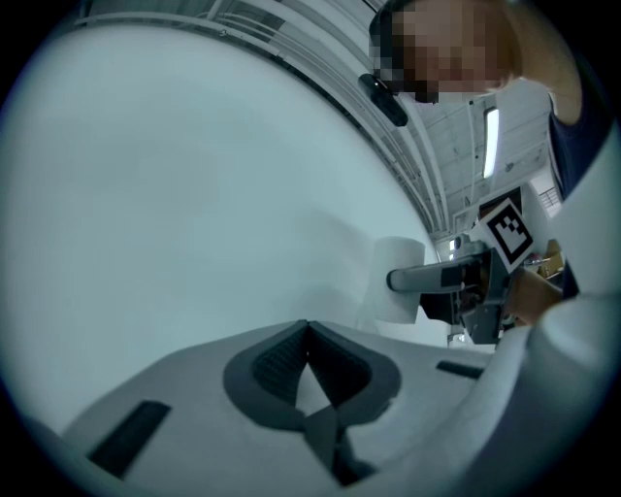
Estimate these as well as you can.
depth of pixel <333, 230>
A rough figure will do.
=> 0.25 m
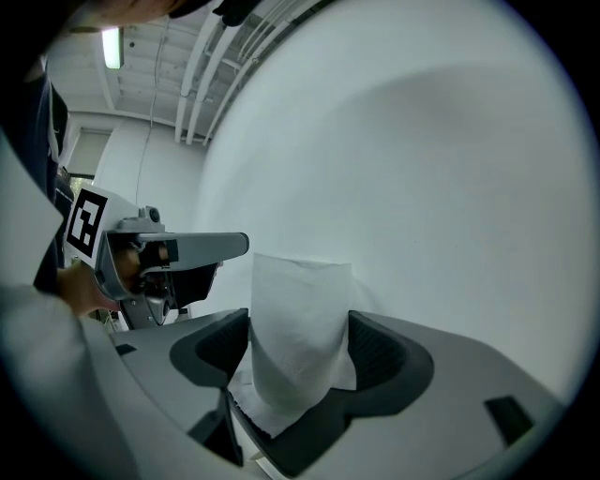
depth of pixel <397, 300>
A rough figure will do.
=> 0.09 m
